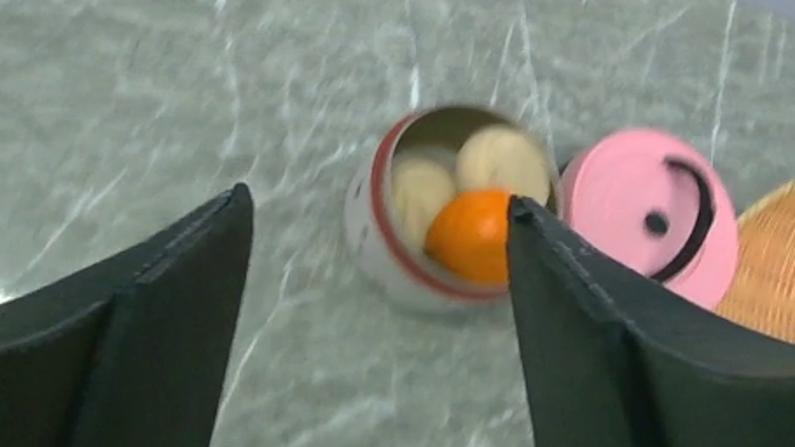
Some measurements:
How far is the pink lid laterally from where the fingertips are?
146 mm right
Tell me the along-axis distance from the gripper's tips to the pink lid.
~152 mm
